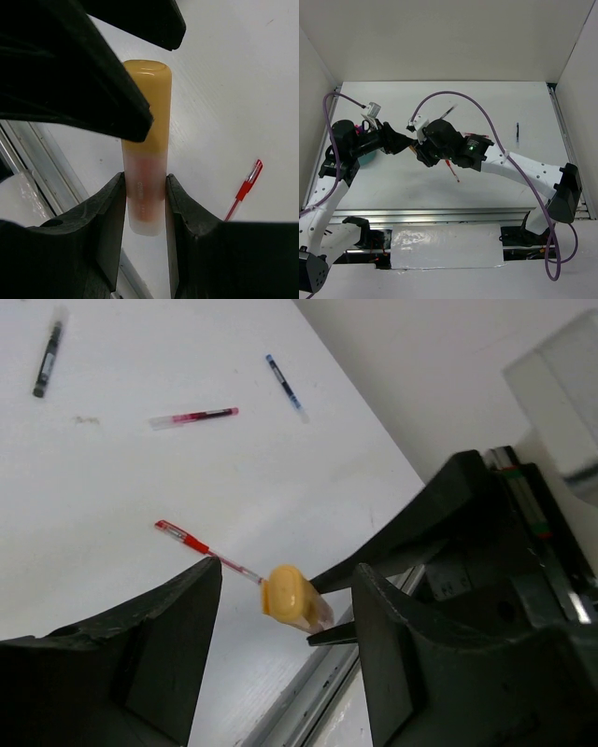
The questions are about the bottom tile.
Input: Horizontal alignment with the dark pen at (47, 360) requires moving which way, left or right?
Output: Left
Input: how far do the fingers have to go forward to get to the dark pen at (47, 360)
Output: Around 0.318 m
